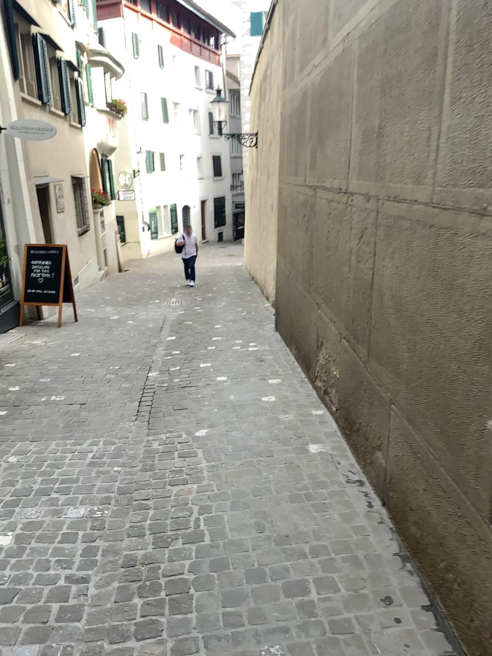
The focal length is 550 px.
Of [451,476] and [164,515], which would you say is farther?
[164,515]

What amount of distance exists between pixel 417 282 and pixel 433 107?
0.65m

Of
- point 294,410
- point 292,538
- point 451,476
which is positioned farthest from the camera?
point 294,410

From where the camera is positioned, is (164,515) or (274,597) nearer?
(274,597)

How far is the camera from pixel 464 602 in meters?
1.76

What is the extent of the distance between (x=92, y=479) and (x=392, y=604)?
178 cm

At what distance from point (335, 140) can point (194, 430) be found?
2.14 metres

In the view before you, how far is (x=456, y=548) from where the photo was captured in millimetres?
1802

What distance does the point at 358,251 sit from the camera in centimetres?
304

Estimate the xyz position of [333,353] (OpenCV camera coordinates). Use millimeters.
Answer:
(609, 227, 3768)

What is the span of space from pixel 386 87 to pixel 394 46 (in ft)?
0.57

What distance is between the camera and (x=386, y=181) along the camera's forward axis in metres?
2.52

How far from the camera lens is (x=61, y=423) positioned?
3.94m

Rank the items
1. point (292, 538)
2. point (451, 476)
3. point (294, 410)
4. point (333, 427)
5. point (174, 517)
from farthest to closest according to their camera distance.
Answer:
1. point (294, 410)
2. point (333, 427)
3. point (174, 517)
4. point (292, 538)
5. point (451, 476)

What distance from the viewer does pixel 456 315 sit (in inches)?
71.8

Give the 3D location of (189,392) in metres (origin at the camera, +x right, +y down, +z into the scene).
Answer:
(-0.46, 0.60, 4.59)

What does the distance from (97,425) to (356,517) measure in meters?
2.06

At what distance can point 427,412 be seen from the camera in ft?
6.78

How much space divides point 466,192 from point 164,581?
1.86 metres

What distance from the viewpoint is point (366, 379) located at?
295 centimetres

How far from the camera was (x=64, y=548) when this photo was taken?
2.46 meters

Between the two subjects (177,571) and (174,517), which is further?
(174,517)

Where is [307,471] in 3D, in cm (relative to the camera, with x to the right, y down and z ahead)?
(35, 85, 309)
